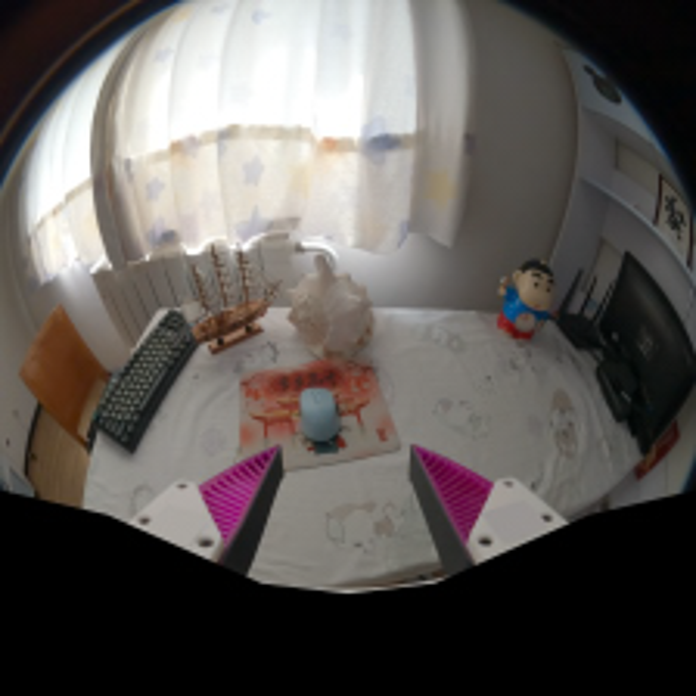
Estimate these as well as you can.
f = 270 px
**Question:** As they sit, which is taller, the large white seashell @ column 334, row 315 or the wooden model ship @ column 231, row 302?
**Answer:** The wooden model ship.

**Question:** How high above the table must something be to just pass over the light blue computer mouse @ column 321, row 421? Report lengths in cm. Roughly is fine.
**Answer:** 5 cm.

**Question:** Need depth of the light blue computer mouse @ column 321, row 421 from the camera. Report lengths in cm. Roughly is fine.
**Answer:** 41 cm.

